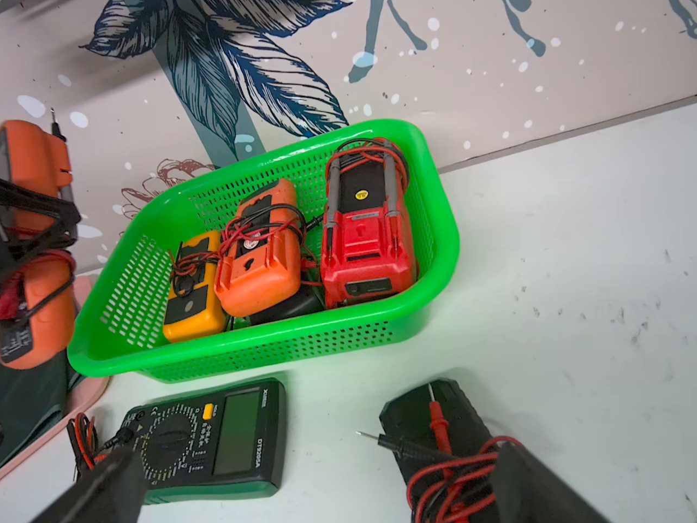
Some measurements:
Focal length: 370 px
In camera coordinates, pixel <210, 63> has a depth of 45.7 cm.
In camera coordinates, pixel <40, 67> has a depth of 44.0 cm.
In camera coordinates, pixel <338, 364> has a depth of 35.6 cm.
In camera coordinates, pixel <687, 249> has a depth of 34.4 cm.
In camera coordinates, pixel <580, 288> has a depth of 34.5 cm.
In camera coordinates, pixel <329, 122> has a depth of 51.6 cm.
